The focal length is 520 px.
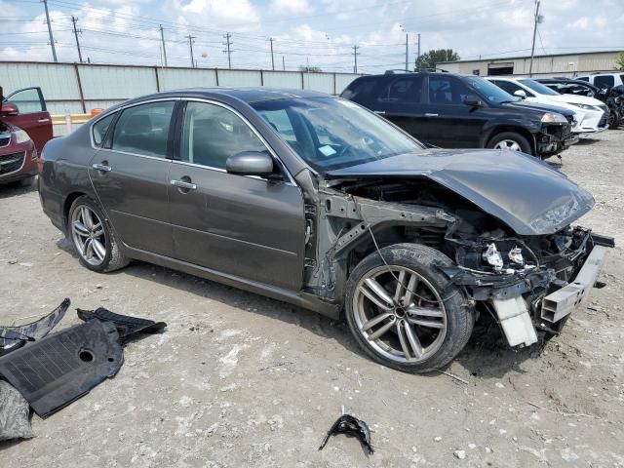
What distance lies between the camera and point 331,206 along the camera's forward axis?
10.8 ft

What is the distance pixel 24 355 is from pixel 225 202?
158 cm

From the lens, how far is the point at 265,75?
83.9ft

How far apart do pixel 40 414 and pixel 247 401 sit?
1.15 metres

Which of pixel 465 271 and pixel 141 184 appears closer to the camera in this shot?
pixel 465 271

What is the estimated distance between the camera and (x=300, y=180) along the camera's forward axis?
3.39 meters

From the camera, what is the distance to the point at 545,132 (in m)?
9.07

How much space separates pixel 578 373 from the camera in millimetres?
3205

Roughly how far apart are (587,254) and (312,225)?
1.95 meters

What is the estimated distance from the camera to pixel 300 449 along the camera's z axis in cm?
262

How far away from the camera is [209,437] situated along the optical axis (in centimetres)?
272

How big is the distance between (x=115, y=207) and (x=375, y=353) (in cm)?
265

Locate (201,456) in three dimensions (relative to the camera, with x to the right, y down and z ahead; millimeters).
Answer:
(-554, 1115, 2586)

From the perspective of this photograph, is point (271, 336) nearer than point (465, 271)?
No

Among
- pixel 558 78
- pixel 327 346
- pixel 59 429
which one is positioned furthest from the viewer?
pixel 558 78

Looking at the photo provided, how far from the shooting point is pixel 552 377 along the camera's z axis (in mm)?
3174

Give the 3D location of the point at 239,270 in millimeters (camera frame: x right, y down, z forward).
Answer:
(-537, 271, 3822)

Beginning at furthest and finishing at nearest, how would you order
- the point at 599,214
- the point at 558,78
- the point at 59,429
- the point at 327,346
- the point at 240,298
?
the point at 558,78 > the point at 599,214 > the point at 240,298 > the point at 327,346 > the point at 59,429

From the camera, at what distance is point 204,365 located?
11.2 ft

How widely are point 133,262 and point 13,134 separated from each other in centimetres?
546

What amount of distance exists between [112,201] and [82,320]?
1097mm

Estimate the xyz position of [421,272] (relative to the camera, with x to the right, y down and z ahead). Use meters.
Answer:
(0.64, 0.22, 3.00)

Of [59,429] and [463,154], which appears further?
[463,154]
